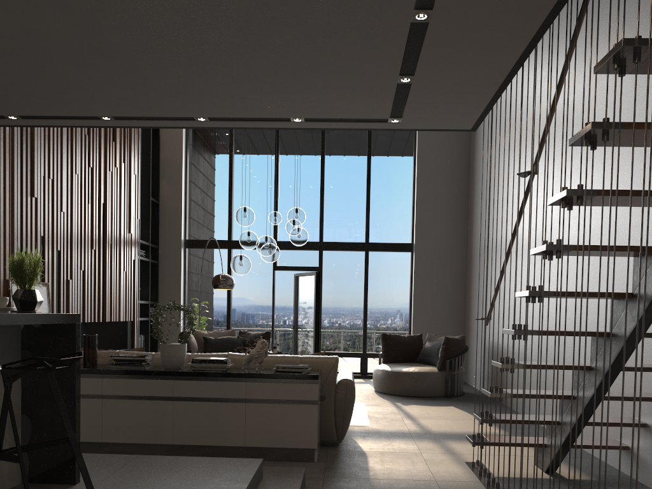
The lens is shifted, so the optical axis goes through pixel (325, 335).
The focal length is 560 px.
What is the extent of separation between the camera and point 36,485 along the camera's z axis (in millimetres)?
2940

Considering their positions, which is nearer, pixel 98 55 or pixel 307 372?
pixel 98 55

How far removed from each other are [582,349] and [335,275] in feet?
19.5

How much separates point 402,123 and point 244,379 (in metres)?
2.33

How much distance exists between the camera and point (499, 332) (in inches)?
310

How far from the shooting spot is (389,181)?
1038 cm

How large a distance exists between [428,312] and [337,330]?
67.4 inches

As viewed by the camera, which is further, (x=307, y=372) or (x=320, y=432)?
(x=320, y=432)

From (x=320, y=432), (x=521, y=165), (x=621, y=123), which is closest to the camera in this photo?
(x=621, y=123)

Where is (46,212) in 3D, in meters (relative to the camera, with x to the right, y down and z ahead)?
(-3.08, -1.35, 6.14)

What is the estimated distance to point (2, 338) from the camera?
9.14ft

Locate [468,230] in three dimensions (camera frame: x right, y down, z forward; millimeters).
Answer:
(2572, -1890, 10027)

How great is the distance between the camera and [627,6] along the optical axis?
4.42 m

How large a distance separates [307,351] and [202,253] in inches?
107

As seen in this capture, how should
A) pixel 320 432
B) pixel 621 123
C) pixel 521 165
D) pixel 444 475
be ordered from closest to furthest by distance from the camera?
pixel 621 123, pixel 444 475, pixel 320 432, pixel 521 165

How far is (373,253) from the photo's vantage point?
1044 centimetres

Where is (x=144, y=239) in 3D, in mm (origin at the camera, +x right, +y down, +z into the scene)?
(-3196, -1696, 9832)

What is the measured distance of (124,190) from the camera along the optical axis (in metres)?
8.28

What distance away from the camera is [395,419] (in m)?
6.33

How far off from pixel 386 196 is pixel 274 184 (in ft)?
6.96

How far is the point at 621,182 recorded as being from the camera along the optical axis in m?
4.46

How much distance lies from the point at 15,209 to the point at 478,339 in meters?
6.76

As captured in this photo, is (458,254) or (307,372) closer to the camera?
(307,372)
